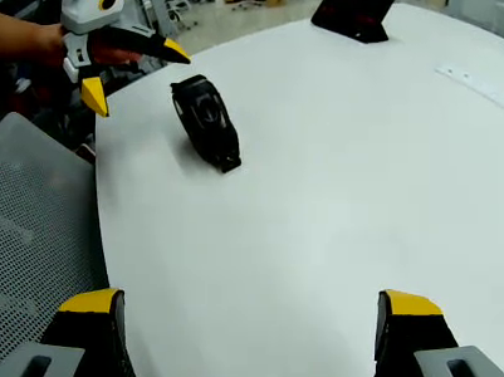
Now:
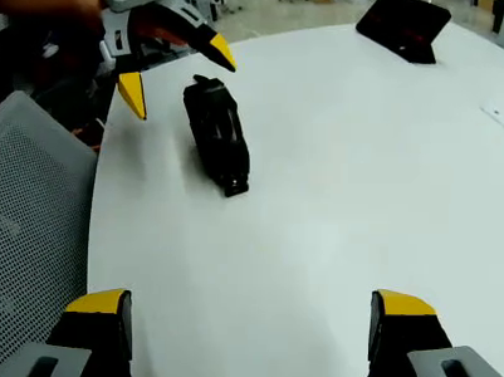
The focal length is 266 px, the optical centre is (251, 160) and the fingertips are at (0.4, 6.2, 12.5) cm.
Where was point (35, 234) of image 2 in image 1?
[48, 240]
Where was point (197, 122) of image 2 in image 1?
[189, 109]
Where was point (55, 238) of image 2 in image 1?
[67, 242]
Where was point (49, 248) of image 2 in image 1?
[63, 252]
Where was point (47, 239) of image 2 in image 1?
[59, 244]
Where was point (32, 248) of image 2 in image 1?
[46, 253]
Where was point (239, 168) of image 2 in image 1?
[231, 147]
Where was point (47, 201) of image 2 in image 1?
[54, 210]
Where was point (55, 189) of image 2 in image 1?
[60, 198]
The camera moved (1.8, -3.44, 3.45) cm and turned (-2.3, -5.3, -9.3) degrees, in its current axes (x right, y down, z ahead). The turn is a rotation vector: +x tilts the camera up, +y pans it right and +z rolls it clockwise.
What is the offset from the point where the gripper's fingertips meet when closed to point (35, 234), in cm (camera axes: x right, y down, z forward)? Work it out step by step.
Same point in image 1: (48, 240)
Lens distortion: too large to triangulate
Depth ≈ 19.7 cm
Right of the camera ≈ -21.9 cm
Down from the camera ≈ 7.5 cm
Offset = (right, down, depth) − fingertips = (-21.9, 7.5, 19.7) − (0.4, 6.2, 12.5) = (-22.3, 1.3, 7.2) cm
Between the fingers? no
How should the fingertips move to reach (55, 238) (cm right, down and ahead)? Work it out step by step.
Same point in image 1: (67, 242)
Lens distortion: too large to triangulate
Depth ≈ 22.0 cm
Right of the camera ≈ -20.9 cm
Down from the camera ≈ 8.3 cm
Offset = (right, down, depth) − fingertips = (-20.9, 8.3, 22.0) − (0.4, 6.2, 12.5) = (-21.3, 2.1, 9.5) cm
Between the fingers? no
